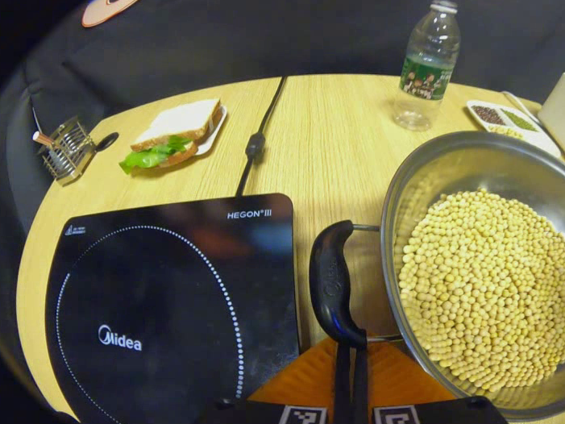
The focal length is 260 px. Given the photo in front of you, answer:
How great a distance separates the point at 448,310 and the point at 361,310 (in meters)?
0.064

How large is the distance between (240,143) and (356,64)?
350 millimetres

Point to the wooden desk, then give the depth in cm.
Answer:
(325,143), 29.4 cm

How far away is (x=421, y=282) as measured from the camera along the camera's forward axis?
0.156 m

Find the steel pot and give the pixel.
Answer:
(510, 272)

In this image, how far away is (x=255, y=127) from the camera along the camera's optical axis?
0.333 meters

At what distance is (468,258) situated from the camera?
0.160 metres

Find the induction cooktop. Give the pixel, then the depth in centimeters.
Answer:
[172,312], 14.0 centimeters

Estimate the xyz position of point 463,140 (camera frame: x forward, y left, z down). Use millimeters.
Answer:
(164, -143, -71)

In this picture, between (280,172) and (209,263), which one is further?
(280,172)

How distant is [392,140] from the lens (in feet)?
0.940

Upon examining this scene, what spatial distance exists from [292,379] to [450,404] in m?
0.065

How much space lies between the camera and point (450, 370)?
0.110 meters

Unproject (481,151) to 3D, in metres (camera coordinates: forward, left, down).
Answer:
(0.168, -0.169, -0.065)

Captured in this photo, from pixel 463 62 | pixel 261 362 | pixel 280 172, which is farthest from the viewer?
pixel 463 62

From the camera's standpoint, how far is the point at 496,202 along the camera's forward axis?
183 mm

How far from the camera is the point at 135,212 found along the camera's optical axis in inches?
7.80

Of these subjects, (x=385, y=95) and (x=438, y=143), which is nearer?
(x=438, y=143)

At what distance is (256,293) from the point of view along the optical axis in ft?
0.465

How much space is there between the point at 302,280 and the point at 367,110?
0.299 m
